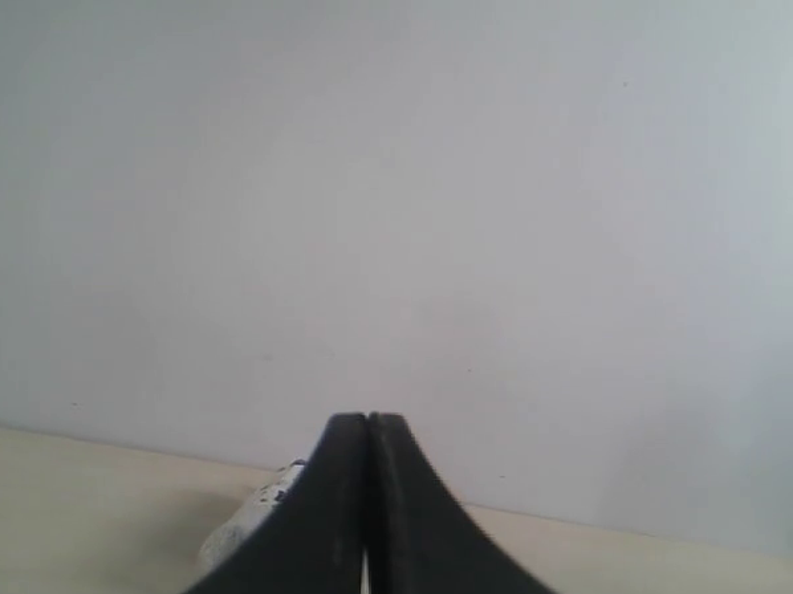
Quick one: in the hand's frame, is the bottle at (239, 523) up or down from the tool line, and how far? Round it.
28 cm down
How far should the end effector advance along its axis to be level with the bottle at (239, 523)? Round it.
31 cm
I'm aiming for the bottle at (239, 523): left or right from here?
left
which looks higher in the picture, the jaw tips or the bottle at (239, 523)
the jaw tips
